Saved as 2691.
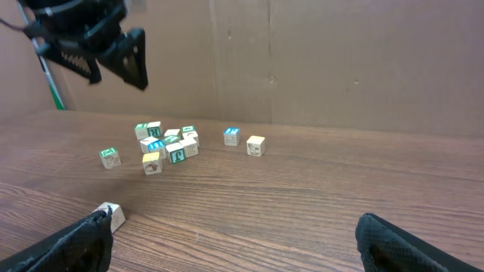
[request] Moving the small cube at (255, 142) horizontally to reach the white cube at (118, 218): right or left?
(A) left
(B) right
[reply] (A)
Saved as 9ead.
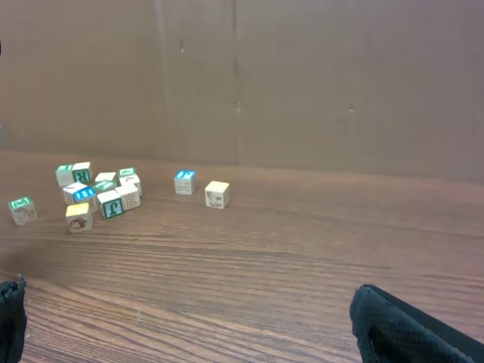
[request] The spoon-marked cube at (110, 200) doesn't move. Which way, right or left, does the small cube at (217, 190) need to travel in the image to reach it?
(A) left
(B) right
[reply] (A)
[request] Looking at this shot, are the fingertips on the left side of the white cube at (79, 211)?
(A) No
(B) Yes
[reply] (A)
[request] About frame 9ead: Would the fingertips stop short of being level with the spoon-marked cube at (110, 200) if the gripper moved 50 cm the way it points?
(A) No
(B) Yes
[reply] (A)
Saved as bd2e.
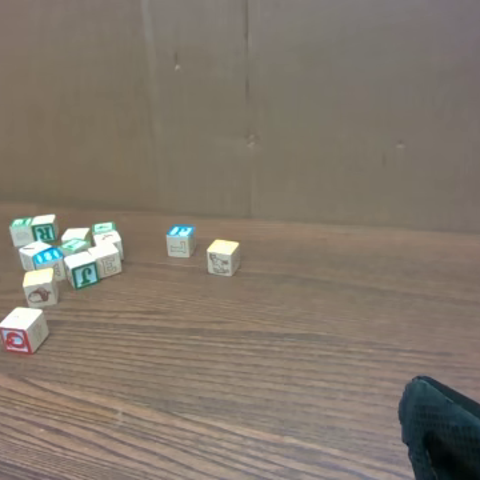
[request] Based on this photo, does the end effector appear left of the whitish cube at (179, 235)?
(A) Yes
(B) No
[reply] (B)
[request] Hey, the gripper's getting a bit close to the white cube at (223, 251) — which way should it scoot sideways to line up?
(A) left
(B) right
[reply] (B)
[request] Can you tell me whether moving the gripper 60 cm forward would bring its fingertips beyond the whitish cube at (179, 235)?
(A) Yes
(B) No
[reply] (A)
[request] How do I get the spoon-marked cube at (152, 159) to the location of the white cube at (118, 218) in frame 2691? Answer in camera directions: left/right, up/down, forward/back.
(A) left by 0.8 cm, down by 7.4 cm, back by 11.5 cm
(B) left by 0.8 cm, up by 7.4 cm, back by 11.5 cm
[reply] (A)
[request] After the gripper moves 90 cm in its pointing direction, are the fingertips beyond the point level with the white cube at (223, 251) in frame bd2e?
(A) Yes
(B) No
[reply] (A)
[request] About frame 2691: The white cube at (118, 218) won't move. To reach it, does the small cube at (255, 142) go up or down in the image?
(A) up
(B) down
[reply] (B)
